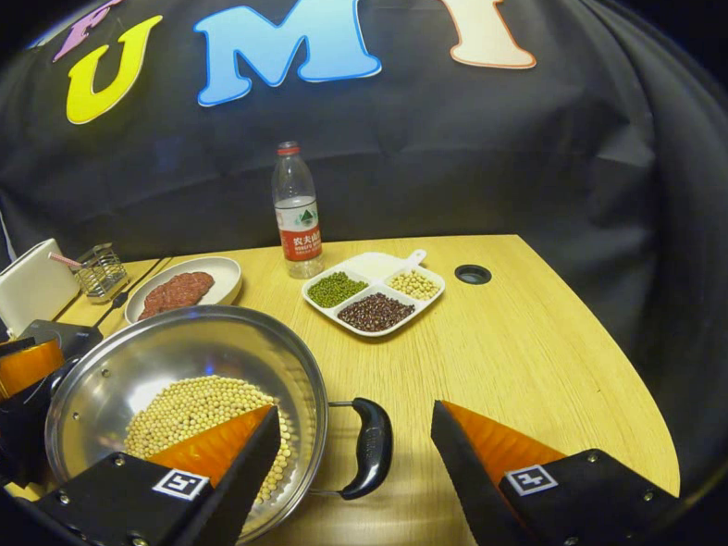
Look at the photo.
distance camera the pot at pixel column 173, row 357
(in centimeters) 26.0 cm
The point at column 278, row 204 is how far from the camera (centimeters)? 39.8 cm
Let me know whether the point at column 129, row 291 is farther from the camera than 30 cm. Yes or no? Yes
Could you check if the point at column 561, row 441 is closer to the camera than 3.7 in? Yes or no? No
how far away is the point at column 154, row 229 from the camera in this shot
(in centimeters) 55.0 cm
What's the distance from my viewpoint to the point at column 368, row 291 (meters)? 0.382 m
